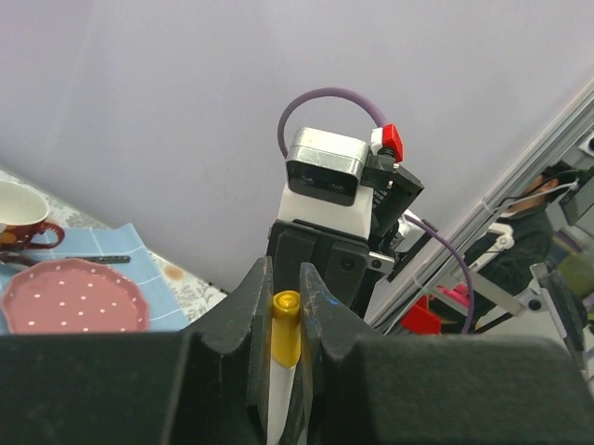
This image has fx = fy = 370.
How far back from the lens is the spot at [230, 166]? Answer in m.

Roughly 0.716 m.

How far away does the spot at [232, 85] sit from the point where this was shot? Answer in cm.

Roughly 65.6 cm.

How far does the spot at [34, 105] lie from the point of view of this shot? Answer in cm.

Roughly 69.8 cm.

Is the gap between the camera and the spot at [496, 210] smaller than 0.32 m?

No.

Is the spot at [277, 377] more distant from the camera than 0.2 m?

No.

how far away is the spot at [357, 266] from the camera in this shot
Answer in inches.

Roughly 8.1 in.

